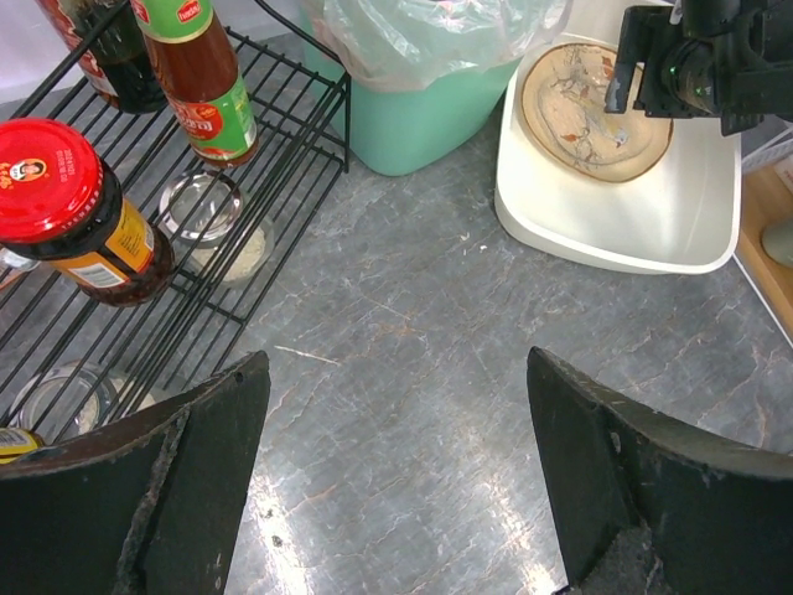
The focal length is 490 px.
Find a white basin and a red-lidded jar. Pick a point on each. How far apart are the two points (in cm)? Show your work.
White basin: at (670, 220), depth ≈ 60.0 cm
Red-lidded jar: at (67, 216), depth ≈ 23.2 cm
Gap in the image plane ≈ 49.8 cm
Depth gap = 60.0 - 23.2 = 36.8 cm
Total distance = sqrt(gap in the image plane^2 + depth gap^2) = sqrt(49.8^2 + 36.8^2) = 61.9 cm
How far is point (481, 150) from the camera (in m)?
0.597
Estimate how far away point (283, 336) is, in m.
0.504
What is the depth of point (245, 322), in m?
0.495
